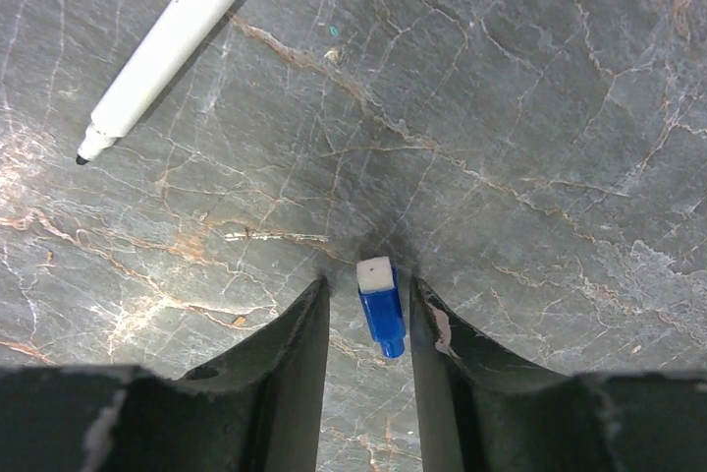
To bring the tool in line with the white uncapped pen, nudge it left.
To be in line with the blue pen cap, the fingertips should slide 0.4 cm right.
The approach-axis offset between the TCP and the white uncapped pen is 1.4 cm.
